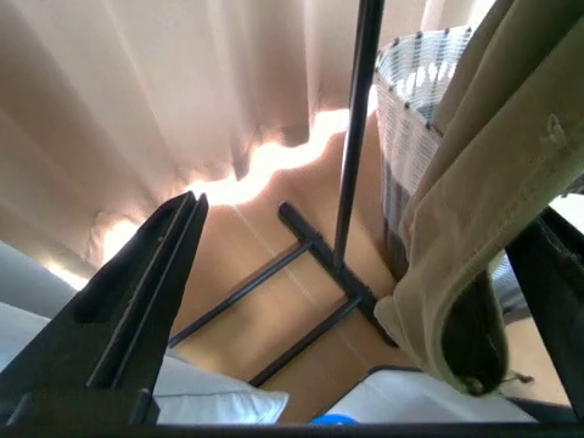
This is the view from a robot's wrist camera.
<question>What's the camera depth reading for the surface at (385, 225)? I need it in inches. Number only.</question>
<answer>31.5</answer>
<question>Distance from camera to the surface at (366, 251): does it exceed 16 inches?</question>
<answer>Yes</answer>
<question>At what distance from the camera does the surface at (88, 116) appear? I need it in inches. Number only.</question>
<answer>20.9</answer>
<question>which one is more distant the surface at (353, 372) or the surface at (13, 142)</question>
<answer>surface at (353, 372)</answer>
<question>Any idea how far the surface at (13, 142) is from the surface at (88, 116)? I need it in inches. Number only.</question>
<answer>3.6</answer>
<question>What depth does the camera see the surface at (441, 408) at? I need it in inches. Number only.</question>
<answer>19.3</answer>
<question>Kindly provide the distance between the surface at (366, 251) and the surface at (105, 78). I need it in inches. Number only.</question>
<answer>22.1</answer>
